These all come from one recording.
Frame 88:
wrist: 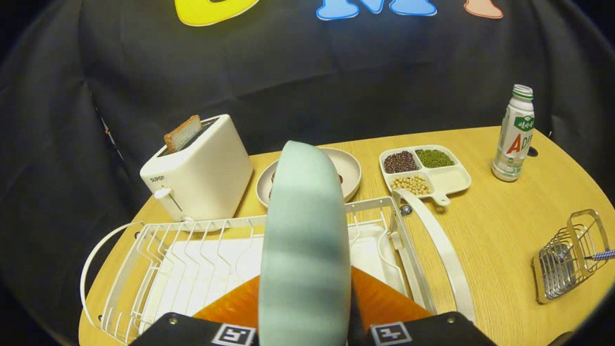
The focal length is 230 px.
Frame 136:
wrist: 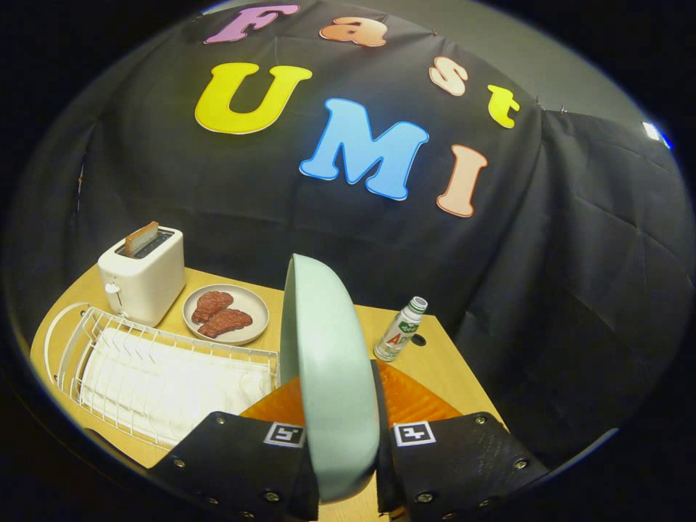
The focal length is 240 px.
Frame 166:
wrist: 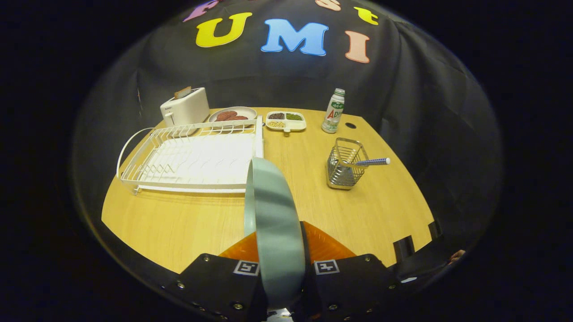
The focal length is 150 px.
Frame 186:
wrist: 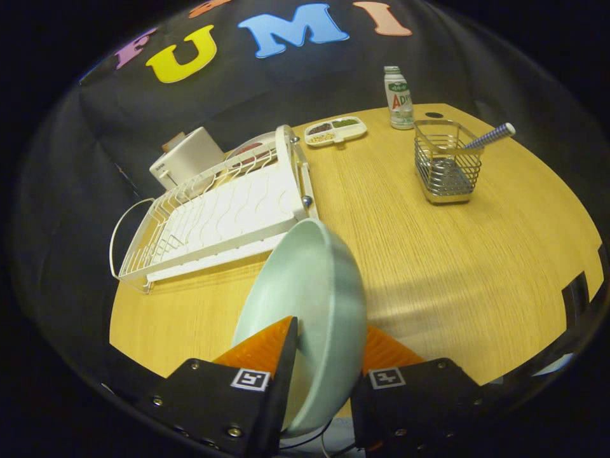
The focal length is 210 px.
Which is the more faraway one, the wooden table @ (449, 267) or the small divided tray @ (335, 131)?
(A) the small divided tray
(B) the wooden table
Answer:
A
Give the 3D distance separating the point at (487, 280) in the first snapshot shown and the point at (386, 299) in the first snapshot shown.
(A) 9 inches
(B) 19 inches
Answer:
A
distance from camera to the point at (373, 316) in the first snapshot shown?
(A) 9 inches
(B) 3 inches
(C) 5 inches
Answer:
B
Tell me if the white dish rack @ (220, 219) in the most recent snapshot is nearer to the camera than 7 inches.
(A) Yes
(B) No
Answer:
B
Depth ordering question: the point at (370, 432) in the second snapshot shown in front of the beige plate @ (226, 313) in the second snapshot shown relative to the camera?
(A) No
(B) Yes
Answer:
B
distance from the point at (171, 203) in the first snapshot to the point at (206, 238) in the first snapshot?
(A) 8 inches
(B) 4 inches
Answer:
B
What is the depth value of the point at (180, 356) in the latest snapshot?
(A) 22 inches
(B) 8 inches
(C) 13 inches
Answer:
B
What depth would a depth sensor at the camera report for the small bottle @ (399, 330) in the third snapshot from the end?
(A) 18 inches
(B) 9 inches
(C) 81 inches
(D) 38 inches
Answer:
A
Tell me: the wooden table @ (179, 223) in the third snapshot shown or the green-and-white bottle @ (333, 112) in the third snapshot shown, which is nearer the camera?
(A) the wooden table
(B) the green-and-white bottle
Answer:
A
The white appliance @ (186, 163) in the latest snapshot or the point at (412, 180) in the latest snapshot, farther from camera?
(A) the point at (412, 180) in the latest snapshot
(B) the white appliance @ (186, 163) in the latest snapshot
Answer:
B
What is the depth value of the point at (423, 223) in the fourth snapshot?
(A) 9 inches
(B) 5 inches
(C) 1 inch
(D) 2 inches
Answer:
A
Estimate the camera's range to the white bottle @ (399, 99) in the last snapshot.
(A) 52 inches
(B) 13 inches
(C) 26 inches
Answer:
B
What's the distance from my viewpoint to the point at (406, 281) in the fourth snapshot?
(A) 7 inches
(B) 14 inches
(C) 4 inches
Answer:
A
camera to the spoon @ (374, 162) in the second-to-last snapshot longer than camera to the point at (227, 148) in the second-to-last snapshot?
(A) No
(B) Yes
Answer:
A
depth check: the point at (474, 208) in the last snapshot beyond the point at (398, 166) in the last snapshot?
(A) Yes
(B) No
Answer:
B
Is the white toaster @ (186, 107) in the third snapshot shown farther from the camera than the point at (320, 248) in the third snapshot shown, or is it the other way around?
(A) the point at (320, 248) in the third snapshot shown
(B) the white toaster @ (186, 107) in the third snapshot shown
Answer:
B
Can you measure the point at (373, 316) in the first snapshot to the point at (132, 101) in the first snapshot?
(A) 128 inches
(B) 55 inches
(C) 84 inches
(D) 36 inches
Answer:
D
